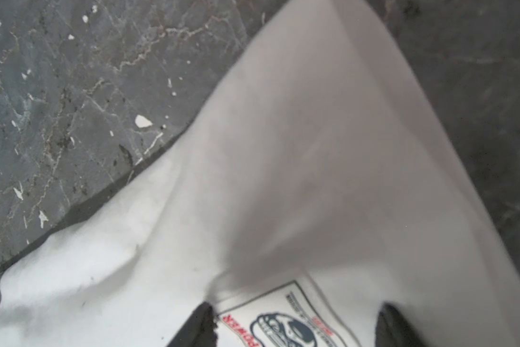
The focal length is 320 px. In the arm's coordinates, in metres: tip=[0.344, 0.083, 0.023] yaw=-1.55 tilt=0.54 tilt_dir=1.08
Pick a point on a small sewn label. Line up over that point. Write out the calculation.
Small sewn label: pixel (286, 325)
Going straight down, the gripper lands at: (306, 302)
Error right in the picture ~ -0.007 m
Error up in the picture ~ -0.011 m
Picture right, in the arm's axes = (cos(yaw), sin(yaw)) = (cos(-1.55), sin(-1.55)) = (0.021, -1.000)
Picture up, in the arm's axes = (-sin(yaw), cos(yaw)) = (1.000, 0.021)
Move = error right * picture right + error up * picture up = -0.007 * (0.021, -1.000) + (-0.011) * (1.000, 0.021) = (-0.011, 0.007) m
Goal = tip + move = (0.344, 0.083) + (-0.011, 0.007) = (0.333, 0.090) m
Length of the move = sqrt((-0.011)**2 + 0.007**2) = 0.013 m
Lined up to begin with (within 0.02 m)? 0.013 < 0.02, so yes
